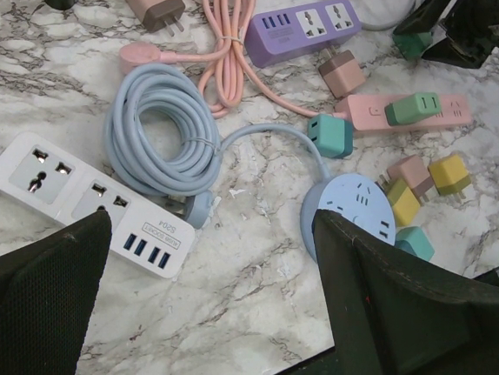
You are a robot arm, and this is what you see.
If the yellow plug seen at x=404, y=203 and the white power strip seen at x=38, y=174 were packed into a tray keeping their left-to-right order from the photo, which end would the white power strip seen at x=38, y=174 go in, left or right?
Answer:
Left
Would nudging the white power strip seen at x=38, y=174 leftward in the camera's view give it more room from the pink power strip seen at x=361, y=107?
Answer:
Yes
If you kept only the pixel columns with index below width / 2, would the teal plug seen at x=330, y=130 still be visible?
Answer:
No
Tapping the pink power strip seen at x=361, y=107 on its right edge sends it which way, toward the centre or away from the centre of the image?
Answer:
Toward the centre
